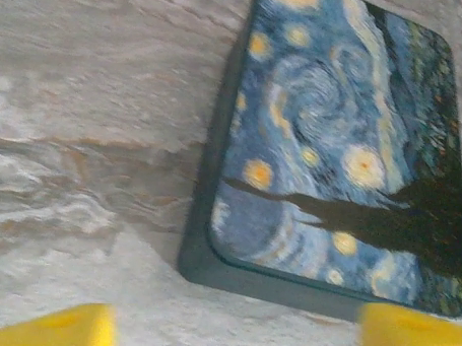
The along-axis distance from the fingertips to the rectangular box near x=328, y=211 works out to 8.1 centimeters.
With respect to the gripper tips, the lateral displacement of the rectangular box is 4.2 centimeters right.
